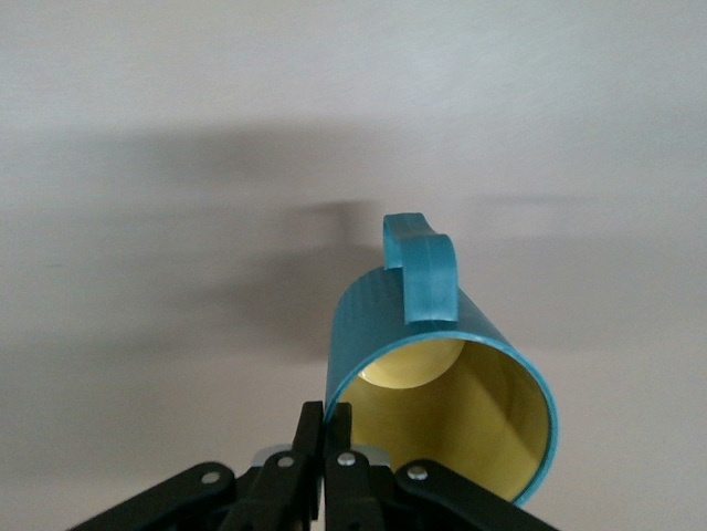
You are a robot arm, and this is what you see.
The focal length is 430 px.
How far do you reckon pixel 488,38 is from the cup at 442,354? Measure in millimetres.
About 177 millimeters.
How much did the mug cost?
I can't tell the mug's price from a photo.
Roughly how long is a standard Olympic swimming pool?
50 metres
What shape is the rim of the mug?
round
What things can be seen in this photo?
a mug and a black gripper
